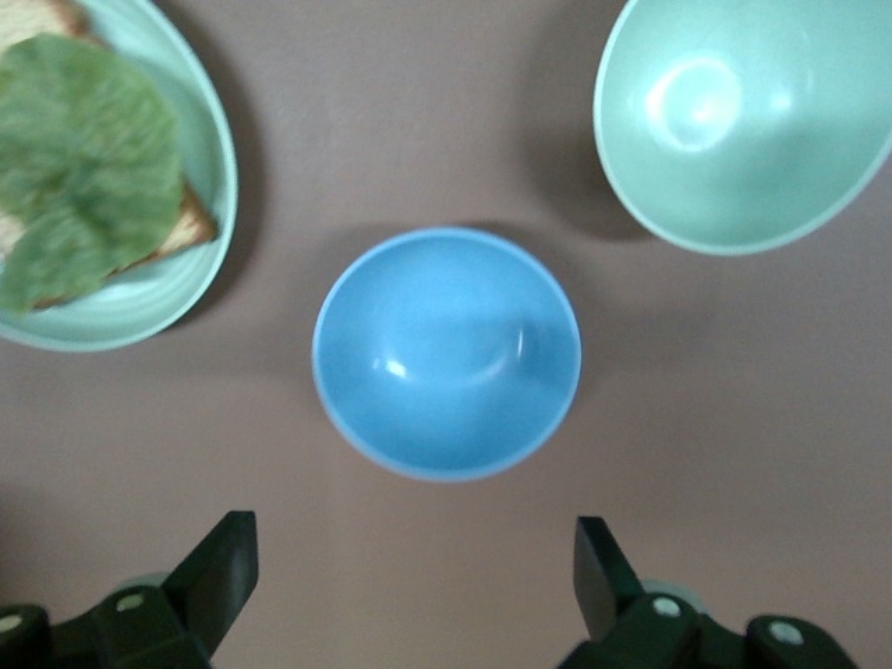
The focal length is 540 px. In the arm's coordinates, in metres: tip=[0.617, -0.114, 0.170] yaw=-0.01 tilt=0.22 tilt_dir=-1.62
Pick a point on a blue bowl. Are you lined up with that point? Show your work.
Blue bowl: at (448, 349)
Going straight down, the gripper lands at: (434, 362)
Error right in the picture ~ 0.008 m
Error up in the picture ~ 0.008 m
Picture right, in the arm's axes = (cos(yaw), sin(yaw)) = (cos(-0.01), sin(-0.01)) = (1.000, -0.010)
Picture up, in the arm's axes = (-sin(yaw), cos(yaw)) = (0.010, 1.000)
Move = error right * picture right + error up * picture up = 0.008 * (1.000, -0.010) + 0.008 * (0.010, 1.000) = (0.008, 0.008) m
Goal = tip + move = (0.617, -0.114) + (0.008, 0.008) = (0.625, -0.106) m
Length of the move = sqrt(0.008**2 + 0.008**2) = 0.011 m
Lined up (within 0.02 m)? 0.011 < 0.02, so yes
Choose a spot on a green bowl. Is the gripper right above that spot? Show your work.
Green bowl: at (744, 112)
Going straight down, the gripper lands at: (434, 362)
Error right in the picture ~ 0.165 m
Error up in the picture ~ 0.135 m
Picture right, in the arm's axes = (cos(yaw), sin(yaw)) = (cos(-0.01), sin(-0.01)) = (1.000, -0.010)
Picture up, in the arm's axes = (-sin(yaw), cos(yaw)) = (0.010, 1.000)
Move = error right * picture right + error up * picture up = 0.165 * (1.000, -0.010) + 0.135 * (0.010, 1.000) = (0.166, 0.133) m
Goal = tip + move = (0.617, -0.114) + (0.166, 0.133) = (0.783, 0.019) m
Length of the move = sqrt(0.166**2 + 0.133**2) = 0.213 m
Lined up (within 0.02 m)? 0.213 >= 0.02, so no
